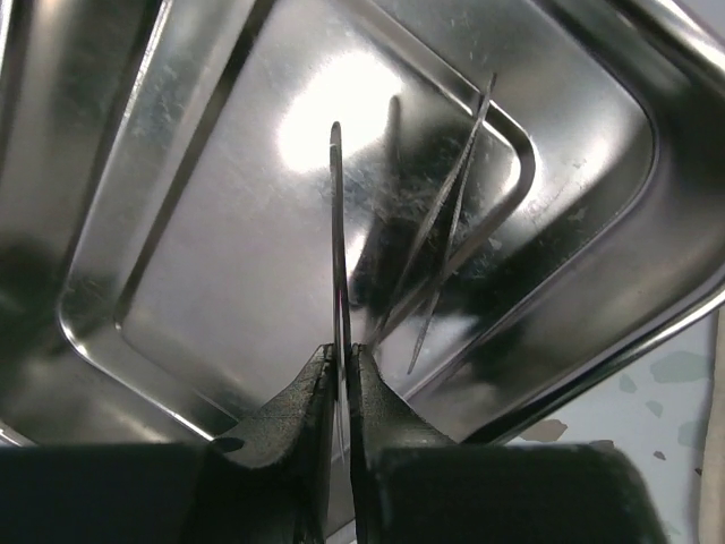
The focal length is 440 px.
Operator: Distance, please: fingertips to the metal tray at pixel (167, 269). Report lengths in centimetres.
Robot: roughly 8.2 cm
